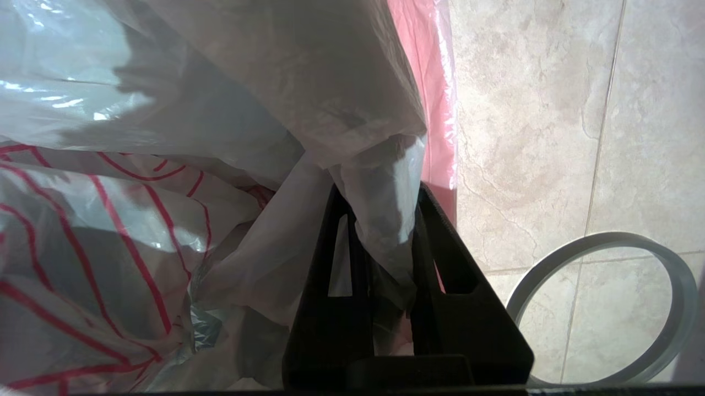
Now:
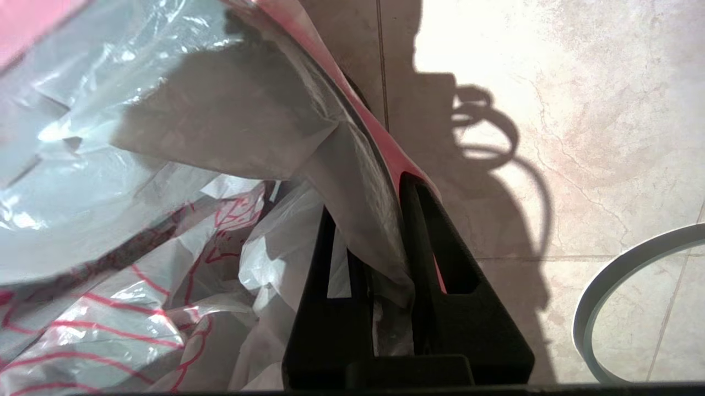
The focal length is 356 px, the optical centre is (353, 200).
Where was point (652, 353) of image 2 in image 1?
[563, 353]
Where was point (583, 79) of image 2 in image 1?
[495, 117]
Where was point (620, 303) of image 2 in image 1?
[536, 310]
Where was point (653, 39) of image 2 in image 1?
[542, 89]
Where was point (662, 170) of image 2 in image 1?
[557, 192]
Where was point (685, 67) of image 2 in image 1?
[565, 112]
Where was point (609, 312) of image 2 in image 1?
[528, 319]
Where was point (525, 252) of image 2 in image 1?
hidden
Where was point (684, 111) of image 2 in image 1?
[568, 145]
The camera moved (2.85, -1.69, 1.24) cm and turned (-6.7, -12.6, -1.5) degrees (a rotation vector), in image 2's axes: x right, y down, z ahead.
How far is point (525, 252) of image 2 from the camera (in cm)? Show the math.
Same point in image 1: hidden, so can't triangulate
Estimated depth ~ 38.9 cm
